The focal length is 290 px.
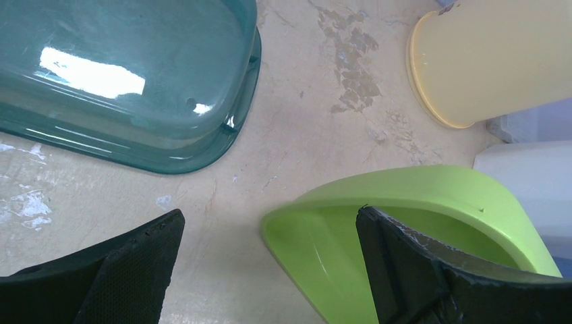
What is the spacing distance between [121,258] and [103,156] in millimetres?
244

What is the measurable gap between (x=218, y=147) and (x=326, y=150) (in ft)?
0.528

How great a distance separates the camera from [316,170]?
41.5 cm

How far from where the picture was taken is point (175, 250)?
5.39 inches

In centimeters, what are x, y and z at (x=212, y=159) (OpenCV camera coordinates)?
(-9.1, -0.6, 34.0)

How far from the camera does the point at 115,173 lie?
296 millimetres

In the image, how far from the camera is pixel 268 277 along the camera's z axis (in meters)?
0.365

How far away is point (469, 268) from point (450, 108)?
0.527 metres

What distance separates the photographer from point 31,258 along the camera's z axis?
0.259m

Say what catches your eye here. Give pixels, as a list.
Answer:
- green tub (418, 196)

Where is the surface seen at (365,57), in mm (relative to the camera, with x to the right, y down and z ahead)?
(128, -182, 487)

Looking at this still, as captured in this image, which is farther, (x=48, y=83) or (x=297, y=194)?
(x=297, y=194)

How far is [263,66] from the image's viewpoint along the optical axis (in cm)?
39.2

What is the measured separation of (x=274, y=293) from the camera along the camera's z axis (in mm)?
367

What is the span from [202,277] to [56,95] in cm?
23.4

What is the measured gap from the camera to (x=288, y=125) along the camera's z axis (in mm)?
401

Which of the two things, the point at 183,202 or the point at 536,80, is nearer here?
the point at 183,202

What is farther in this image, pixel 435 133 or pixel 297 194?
pixel 435 133
